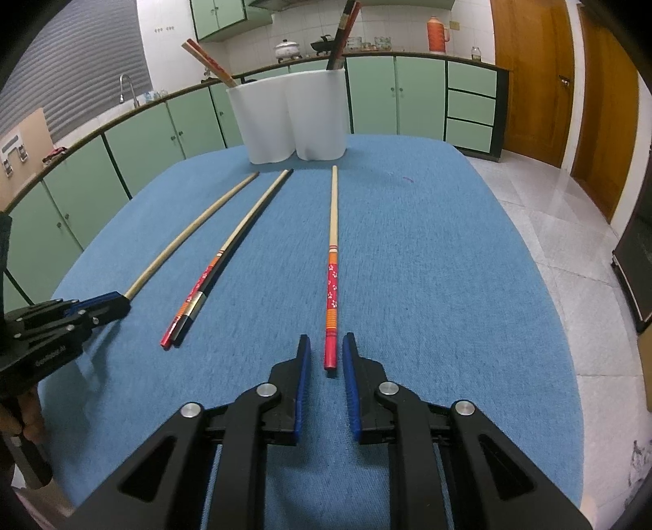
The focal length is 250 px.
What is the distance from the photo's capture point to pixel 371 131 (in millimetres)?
1713

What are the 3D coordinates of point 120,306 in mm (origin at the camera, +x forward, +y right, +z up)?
(152, -168, -23)

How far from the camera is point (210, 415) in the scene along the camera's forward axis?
0.067 m

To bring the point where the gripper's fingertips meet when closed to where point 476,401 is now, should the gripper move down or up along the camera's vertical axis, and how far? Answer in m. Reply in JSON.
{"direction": "down", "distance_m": 0.023}

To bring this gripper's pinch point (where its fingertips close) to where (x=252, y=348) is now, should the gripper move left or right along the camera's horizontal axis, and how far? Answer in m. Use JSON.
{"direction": "left", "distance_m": 0.041}

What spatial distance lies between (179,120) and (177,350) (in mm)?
1778

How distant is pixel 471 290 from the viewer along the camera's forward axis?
0.138 metres

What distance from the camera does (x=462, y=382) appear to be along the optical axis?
0.333 feet

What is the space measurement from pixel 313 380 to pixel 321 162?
0.270 meters

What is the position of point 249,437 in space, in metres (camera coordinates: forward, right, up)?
(0.055, -0.021, -0.043)

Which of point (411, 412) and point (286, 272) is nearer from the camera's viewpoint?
point (411, 412)

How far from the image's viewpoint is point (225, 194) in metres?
0.262

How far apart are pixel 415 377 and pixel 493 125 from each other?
6.613 ft

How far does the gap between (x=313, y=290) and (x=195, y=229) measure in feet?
0.506

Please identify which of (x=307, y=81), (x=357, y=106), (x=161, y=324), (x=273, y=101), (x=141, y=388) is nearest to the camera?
(x=141, y=388)

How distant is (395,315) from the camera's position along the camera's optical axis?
13.4cm

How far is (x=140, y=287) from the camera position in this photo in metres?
0.179

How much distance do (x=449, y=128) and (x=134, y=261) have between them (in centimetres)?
199.2

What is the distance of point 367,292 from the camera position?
0.148m

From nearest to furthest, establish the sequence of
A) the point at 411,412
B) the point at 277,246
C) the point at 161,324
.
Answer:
the point at 411,412 < the point at 161,324 < the point at 277,246

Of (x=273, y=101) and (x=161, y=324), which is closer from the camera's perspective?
(x=161, y=324)

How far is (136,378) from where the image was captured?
118 millimetres

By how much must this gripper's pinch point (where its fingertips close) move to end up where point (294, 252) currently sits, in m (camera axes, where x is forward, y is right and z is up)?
(0.051, -0.024, 0.055)

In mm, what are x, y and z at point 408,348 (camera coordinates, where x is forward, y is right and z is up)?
(120, 42, -36)

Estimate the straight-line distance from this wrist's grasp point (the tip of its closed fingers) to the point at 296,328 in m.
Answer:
0.021

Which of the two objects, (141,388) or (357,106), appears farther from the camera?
(357,106)

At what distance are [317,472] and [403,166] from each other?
0.302m
